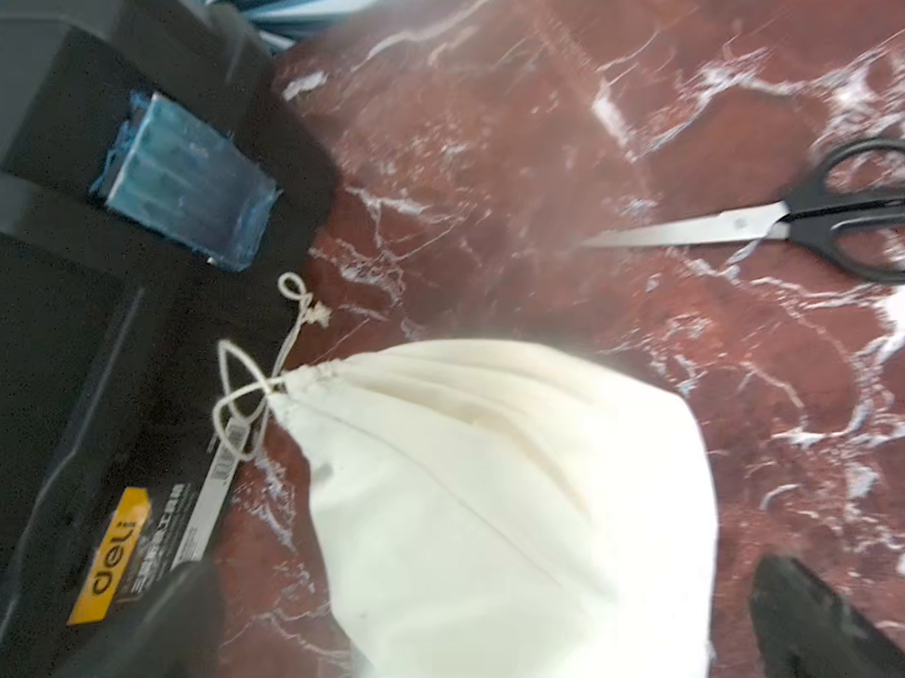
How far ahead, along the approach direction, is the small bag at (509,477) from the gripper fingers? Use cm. 6.7 centimetres
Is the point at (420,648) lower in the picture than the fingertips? yes
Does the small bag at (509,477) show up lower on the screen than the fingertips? no
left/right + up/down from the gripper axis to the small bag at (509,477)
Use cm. right by 0.8 centimetres and down by 4.8 centimetres
